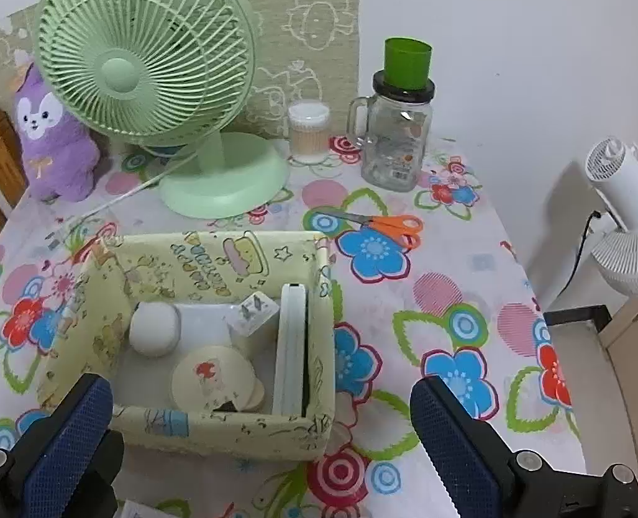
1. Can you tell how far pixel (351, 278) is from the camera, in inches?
15.3 inches
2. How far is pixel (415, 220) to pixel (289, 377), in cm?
26.4 centimeters
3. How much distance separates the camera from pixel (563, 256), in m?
0.868 meters
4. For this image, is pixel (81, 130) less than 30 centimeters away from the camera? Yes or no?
no
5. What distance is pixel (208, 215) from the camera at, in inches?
17.4 inches
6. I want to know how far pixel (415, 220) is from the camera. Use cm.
44.9 centimeters
